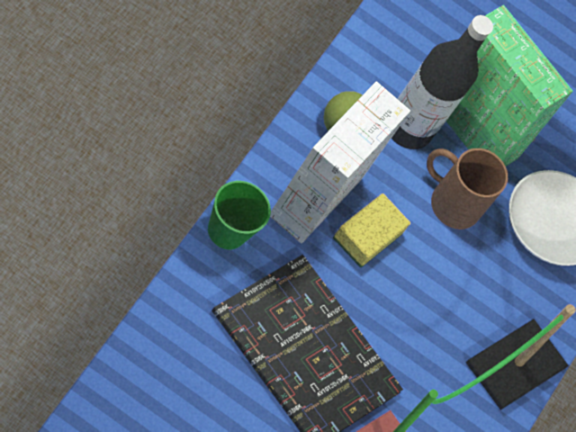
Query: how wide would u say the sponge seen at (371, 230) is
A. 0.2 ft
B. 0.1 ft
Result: A
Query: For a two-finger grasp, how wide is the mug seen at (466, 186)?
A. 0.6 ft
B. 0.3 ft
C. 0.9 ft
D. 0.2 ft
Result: B
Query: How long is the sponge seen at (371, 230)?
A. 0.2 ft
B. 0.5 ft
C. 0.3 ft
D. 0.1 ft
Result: C
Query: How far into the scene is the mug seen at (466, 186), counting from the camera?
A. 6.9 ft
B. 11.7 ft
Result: B
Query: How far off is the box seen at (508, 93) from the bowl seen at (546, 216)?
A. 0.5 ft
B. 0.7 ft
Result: B
